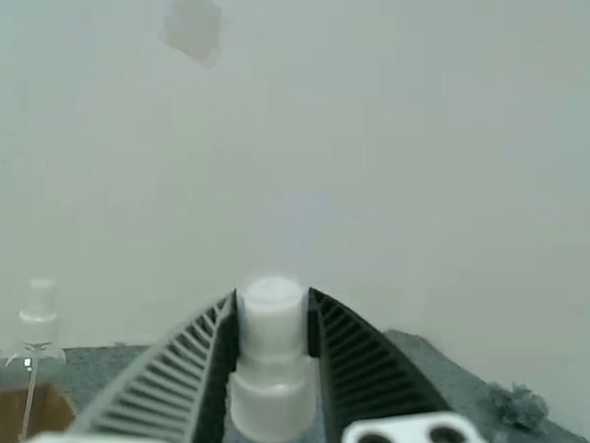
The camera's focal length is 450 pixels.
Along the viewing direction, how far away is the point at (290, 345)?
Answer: The distance between the lens and the point at (290, 345) is 11.7 cm.
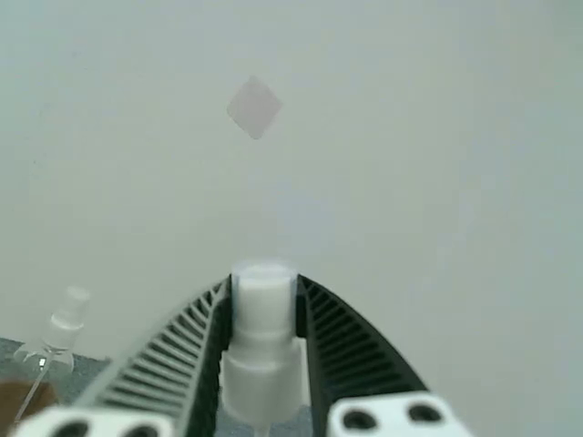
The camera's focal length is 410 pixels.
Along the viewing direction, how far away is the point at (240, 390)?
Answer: The distance between the lens and the point at (240, 390) is 12.4 cm.
